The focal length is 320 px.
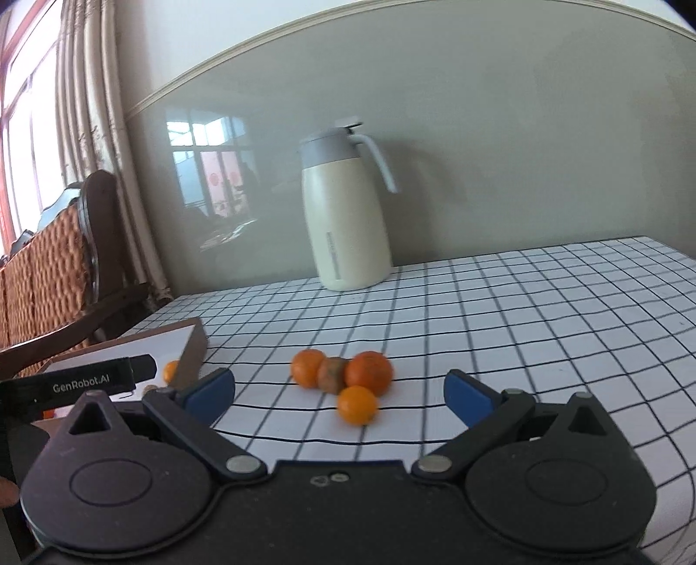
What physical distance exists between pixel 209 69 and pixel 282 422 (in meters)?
0.768

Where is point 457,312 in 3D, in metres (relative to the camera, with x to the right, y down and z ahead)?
(0.147, 0.021, 0.393)

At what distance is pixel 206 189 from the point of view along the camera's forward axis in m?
0.696

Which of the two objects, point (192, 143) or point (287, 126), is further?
point (192, 143)

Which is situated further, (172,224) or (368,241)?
(172,224)

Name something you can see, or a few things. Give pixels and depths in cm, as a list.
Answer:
- brownish fruit [332,375]: 28.1 cm
- grey lid [328,151]: 48.2 cm

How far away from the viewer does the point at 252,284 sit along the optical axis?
749 millimetres

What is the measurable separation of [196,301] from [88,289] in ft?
1.015

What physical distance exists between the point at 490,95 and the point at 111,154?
3.035 feet

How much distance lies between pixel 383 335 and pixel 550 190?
457 millimetres

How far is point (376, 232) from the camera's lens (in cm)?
52.9

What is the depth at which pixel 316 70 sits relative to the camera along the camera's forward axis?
54.4cm

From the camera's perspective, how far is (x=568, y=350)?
0.836 ft

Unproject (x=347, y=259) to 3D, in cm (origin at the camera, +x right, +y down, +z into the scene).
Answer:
(1.0, -5.8, 52.4)

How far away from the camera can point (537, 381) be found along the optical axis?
233 millimetres

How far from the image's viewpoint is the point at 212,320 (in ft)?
1.820

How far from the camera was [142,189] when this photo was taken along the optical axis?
2.428ft

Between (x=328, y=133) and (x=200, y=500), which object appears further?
(x=328, y=133)
